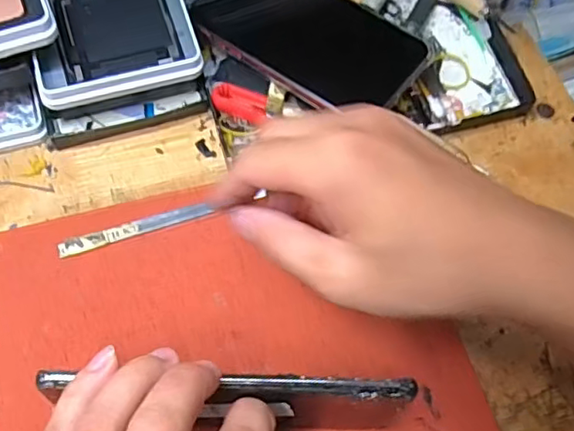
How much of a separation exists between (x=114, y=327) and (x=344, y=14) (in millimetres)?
243

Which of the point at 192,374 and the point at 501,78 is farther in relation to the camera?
the point at 501,78

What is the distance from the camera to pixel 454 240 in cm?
21.7

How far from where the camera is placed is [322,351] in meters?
0.312

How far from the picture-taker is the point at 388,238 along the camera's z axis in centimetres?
22.0

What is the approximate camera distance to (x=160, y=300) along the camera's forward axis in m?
0.318

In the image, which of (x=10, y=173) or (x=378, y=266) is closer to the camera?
(x=378, y=266)

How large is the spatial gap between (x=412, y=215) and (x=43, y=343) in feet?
0.684

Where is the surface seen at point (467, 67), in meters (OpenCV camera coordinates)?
(0.120, -0.098, 0.406)

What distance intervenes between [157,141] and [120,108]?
0.034 metres

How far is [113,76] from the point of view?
0.345 metres

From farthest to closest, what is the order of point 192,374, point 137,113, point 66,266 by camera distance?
point 137,113
point 66,266
point 192,374

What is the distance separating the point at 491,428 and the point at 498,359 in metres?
0.039

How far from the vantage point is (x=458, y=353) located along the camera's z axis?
31.8 centimetres

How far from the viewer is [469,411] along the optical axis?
30.4 centimetres

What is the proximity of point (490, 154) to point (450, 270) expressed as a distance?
18.6 centimetres

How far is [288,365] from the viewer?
0.307 m

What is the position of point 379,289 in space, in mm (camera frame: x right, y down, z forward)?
(35, 29, 225)

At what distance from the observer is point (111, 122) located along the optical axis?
0.366 m

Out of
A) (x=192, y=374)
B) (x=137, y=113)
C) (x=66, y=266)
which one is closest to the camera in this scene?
(x=192, y=374)

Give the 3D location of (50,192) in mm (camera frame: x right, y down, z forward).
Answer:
(-146, -14, 344)

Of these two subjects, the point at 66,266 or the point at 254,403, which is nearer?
the point at 254,403

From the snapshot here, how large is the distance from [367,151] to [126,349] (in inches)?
6.75
